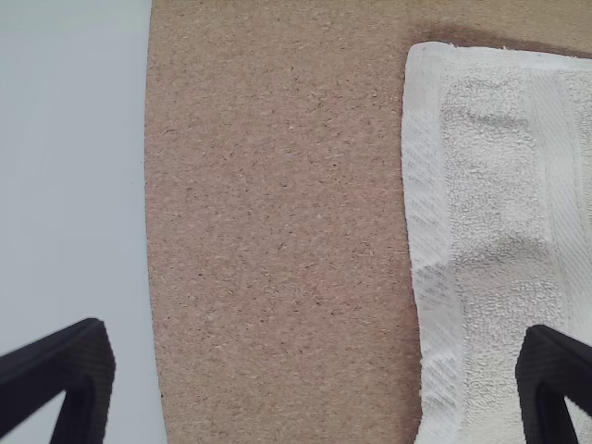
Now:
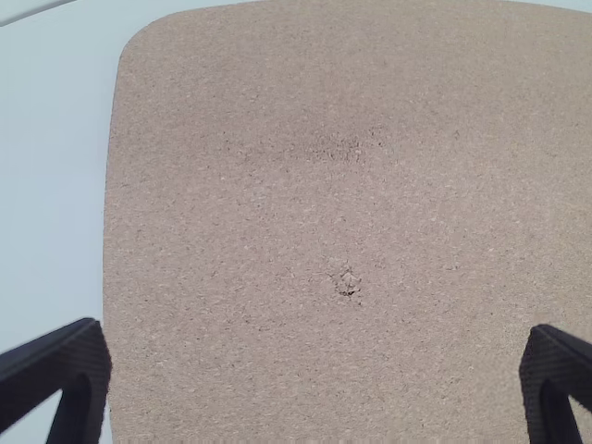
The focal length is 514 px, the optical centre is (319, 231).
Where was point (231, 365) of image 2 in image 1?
[299, 351]
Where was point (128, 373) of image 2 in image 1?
[181, 356]
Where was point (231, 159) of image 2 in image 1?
[302, 104]
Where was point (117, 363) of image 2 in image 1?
[166, 346]
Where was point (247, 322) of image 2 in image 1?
[318, 304]
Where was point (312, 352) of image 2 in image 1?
[387, 340]
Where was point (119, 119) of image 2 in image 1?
[159, 45]
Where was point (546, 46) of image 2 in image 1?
out of view
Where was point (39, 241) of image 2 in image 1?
[65, 199]
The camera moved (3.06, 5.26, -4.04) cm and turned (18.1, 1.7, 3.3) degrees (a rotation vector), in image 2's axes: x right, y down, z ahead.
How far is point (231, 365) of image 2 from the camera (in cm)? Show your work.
In image 1: (299, 351)
Lens distortion: too large to triangulate
Depth ~ 22.5 cm
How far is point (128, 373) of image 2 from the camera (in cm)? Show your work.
In image 1: (181, 356)
Lens distortion: too large to triangulate
Depth ~ 22.2 cm
